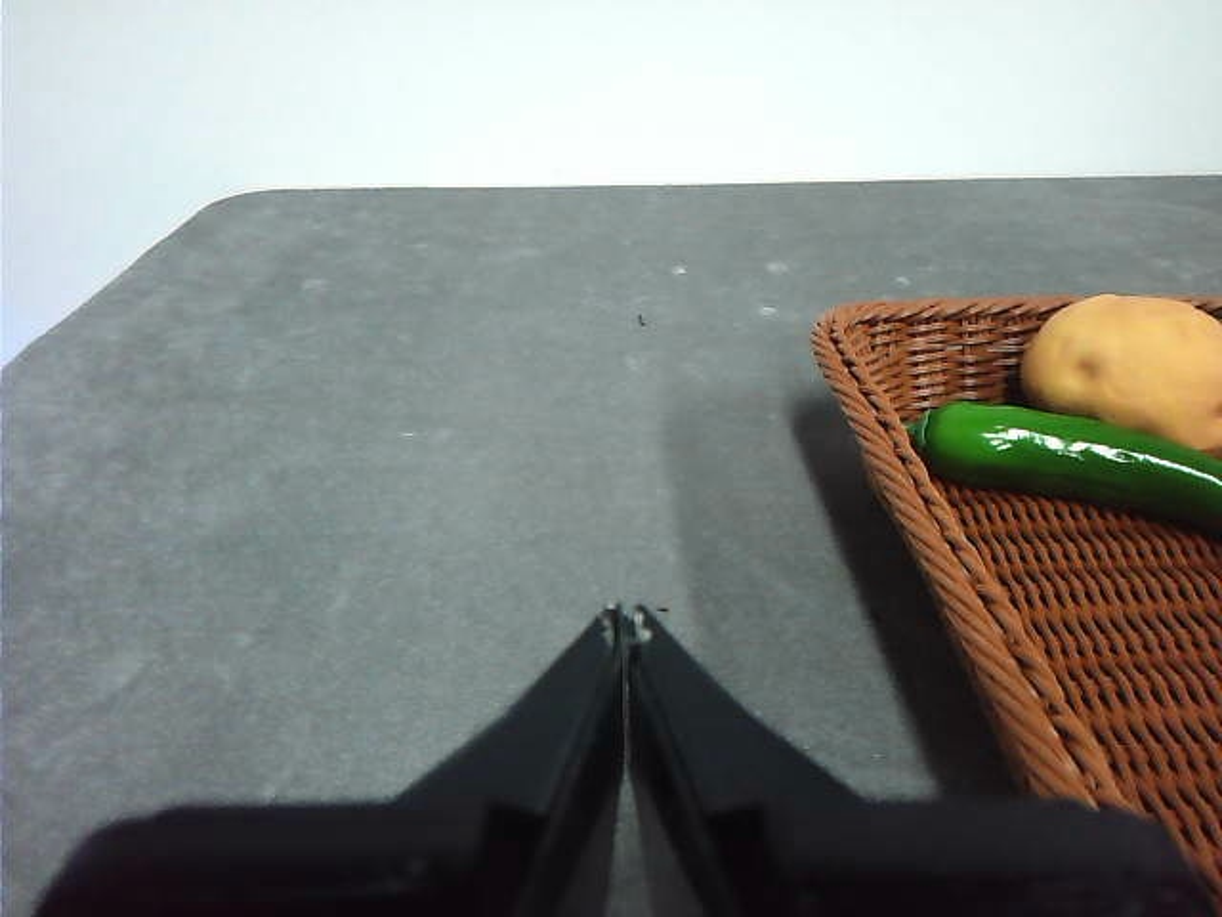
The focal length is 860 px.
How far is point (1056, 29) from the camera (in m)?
0.705
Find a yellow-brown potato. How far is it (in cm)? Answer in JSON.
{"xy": [1127, 367], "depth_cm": 32.1}
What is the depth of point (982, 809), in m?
0.056
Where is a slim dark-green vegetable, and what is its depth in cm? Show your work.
Position in the image: (1070, 459)
Opposite edges: (1060, 496), (1076, 418)
Span in the image = √((1076 - 1060)² + (496 - 418)²) = 80 px
Physical span ≈ 3.0 cm
Depth = focal length × physical span / span in the image = 860 × 3.0 / 80 = 32.2 cm
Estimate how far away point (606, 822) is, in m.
0.108
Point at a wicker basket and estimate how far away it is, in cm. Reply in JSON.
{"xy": [955, 574], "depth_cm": 22.5}
